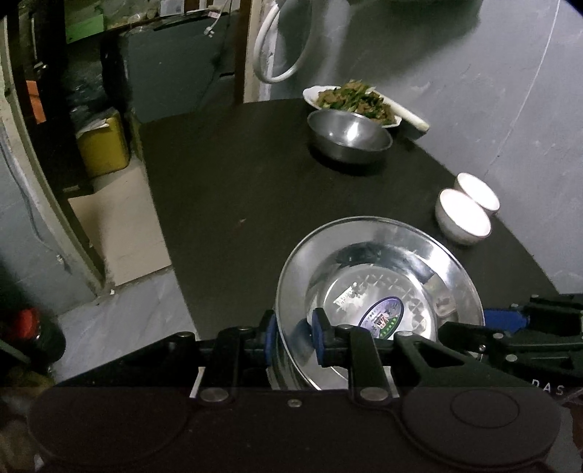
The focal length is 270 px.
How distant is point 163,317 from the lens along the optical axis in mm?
965

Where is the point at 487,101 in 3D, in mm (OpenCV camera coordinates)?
(329, -254, 328)

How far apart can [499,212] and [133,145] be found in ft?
6.224

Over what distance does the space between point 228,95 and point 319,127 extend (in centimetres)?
87.2

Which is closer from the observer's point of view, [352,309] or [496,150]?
[352,309]

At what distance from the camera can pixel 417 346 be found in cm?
8.5

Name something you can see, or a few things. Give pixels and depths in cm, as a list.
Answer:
- steel bowl (349, 135): 40.2 cm
- steel plate (379, 277): 19.8 cm

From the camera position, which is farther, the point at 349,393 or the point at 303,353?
the point at 303,353

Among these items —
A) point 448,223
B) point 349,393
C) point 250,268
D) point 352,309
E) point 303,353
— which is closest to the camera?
point 349,393

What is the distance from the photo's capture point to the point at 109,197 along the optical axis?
1.290 meters

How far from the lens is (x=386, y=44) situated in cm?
44.4

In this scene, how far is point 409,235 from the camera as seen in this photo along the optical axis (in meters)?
0.206

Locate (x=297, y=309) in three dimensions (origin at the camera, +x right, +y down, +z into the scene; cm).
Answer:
(0.1, 3.7, 16.7)

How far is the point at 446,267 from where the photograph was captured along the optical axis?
196 mm

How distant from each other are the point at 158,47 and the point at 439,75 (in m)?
0.933

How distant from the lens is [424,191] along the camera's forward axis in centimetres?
38.6

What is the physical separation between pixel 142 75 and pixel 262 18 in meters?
0.533

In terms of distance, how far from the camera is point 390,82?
48.6cm
